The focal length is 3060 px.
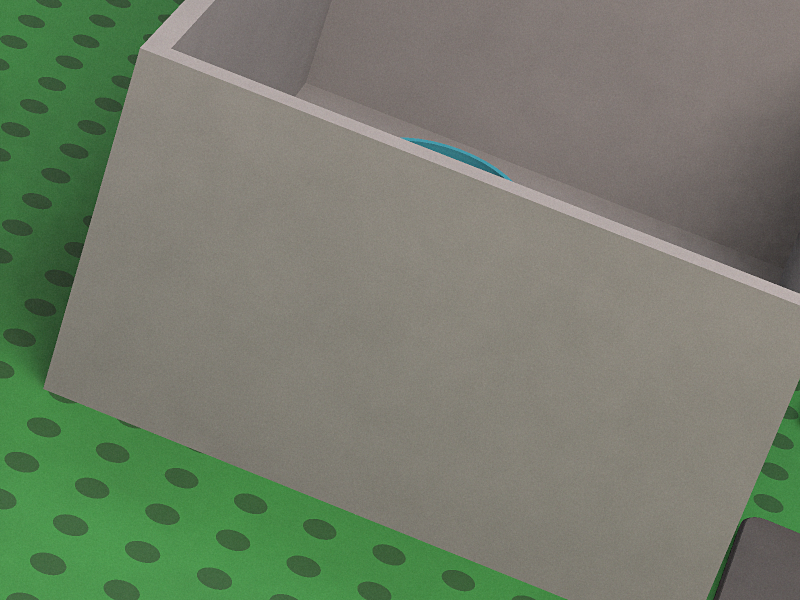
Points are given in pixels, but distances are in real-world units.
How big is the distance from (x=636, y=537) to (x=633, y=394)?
0.221ft

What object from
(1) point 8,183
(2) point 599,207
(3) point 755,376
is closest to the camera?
(3) point 755,376

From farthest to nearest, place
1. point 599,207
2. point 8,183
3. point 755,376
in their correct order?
point 599,207, point 8,183, point 755,376

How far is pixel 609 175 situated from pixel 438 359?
39.6cm

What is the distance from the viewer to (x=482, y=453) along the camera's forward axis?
4.247ft

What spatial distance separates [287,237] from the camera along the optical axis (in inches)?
50.19

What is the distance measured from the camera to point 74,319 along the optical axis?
1.316 m

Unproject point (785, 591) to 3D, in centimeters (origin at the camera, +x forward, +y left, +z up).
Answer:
(135.6, -17.1, -12.9)

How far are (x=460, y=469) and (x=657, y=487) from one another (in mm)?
85

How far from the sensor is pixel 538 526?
130.3cm

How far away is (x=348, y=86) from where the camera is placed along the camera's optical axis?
1.670 metres

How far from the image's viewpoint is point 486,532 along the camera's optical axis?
51.58 inches

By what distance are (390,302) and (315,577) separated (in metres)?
0.119

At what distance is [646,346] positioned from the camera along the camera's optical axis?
4.118 ft

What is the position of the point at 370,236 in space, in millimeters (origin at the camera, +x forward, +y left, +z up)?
(1265, 12, 26)

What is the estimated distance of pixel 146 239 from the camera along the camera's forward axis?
1291 millimetres

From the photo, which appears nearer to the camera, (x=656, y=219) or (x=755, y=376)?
(x=755, y=376)

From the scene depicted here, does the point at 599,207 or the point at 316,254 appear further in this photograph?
the point at 599,207

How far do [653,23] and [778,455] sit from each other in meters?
0.263

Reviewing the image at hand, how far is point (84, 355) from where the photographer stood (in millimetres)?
1322

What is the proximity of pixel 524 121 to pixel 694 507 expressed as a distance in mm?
419

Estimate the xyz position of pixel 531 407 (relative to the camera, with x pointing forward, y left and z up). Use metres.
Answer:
(1.280, -0.055, -0.045)
